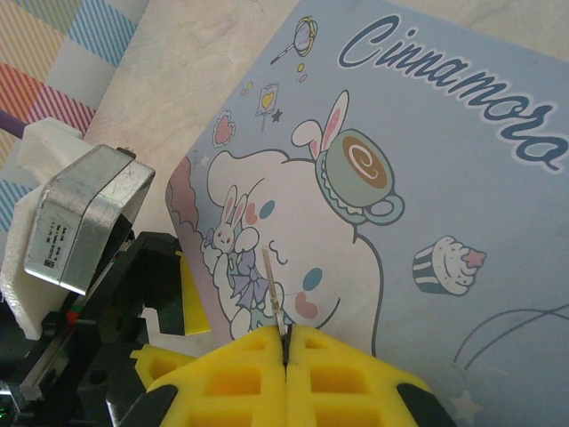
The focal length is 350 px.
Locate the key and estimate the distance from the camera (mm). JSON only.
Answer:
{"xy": [274, 294], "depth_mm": 110}

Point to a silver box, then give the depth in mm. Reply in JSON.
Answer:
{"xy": [84, 218], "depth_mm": 109}

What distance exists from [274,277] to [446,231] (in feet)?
0.183

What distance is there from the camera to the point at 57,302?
0.477ft

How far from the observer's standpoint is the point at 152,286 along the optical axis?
0.634ft

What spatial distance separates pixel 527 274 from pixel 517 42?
0.146 metres

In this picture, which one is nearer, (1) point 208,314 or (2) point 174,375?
(2) point 174,375

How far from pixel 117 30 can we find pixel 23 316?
64.9 cm

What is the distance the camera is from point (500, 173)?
81 mm

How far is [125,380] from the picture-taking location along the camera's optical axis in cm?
12.4

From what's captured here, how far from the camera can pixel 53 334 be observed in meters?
0.139

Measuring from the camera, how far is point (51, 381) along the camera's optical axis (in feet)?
0.431

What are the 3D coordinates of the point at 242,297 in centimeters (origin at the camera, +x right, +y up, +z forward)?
(-1.3, -2.9, 12.4)

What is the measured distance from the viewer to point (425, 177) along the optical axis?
3.65 inches

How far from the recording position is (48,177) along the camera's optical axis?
140 mm

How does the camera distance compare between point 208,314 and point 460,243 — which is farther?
point 208,314

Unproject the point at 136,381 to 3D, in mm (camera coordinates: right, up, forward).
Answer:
(-51, -60, 124)

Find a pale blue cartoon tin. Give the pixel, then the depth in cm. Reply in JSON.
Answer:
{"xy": [427, 170], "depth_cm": 9.3}

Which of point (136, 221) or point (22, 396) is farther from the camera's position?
point (136, 221)
